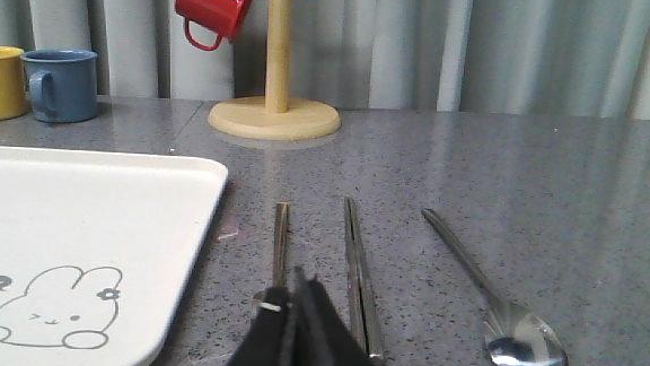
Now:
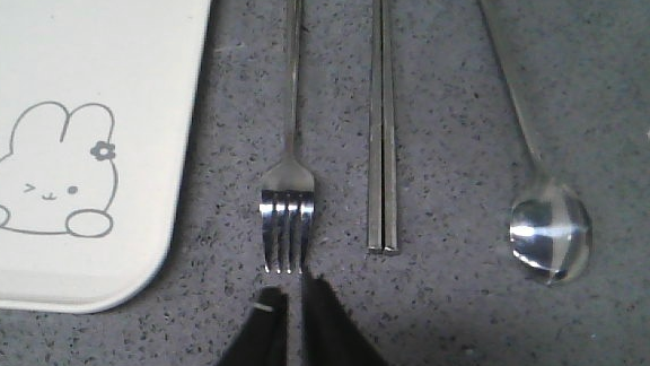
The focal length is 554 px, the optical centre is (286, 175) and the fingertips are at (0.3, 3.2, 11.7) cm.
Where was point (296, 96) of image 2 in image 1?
[283, 265]
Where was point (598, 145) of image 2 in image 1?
[552, 299]
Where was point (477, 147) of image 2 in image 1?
[445, 298]
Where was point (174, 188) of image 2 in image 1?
[170, 312]
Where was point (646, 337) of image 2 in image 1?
out of view
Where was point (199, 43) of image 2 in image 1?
[202, 233]
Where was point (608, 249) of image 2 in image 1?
out of view
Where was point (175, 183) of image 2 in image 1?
[171, 310]
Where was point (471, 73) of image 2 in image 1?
[430, 257]
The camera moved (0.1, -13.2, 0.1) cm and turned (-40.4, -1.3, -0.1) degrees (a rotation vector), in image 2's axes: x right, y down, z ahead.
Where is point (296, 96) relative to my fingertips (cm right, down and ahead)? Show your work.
Same point in image 1: (283, 265)
Lens distortion: small
Without the rotation = (283, 265) rotated by (40.4, 1.3, 0.1) degrees = (297, -160)
Parallax in y = -160 - 96 = -256 px
Pixels from centre = -160 - 175 = -335 px
Depth = (focal length * move down - pixels from centre * move ahead) / parallax = (554 * (-13.2) - (-335) * 0.1) / (-256) = (-7312.8 - (-33.5)) / (-256) = -7279.3 / (-256) = 28.4 cm
Right of the camera = (x - centre x) * depth / focal length = (296 - 286) * 28.4 / 554 = 0.5 cm
Down from the camera = (y - centre y) * depth / focal length = (96 - 175) * 28.4 / 554 = -4.0 cm
Offset = (right, down, depth) - fingertips = (0.5, -4.0, 28.4) - (0.3, 3.2, 11.7) = (0.2, -7.2, 16.7) cm
Between the fingers? no
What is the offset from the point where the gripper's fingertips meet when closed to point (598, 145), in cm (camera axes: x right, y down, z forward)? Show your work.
Same point in image 1: (552, 299)
Lens distortion: small
Without the rotation = (552, 299) rotated by (40.4, 1.3, 0.1) degrees = (597, -117)
Parallax in y = -117 - 145 = -262 px
Pixels from centre = -117 - 175 = -292 px
Depth = (focal length * move down - pixels from centre * move ahead) / parallax = (554 * (-13.2) - (-292) * 0.1) / (-262) = (-7312.8 - (-29.2)) / (-262) = -7283.6 / (-262) = 27.8 cm
Right of the camera ~ 15.5 cm
Down from the camera ~ -1.5 cm
Offset = (right, down, depth) - fingertips = (15.5, -1.5, 27.8) - (0.3, 3.2, 11.7) = (15.2, -4.7, 16.1) cm
Between the fingers? no
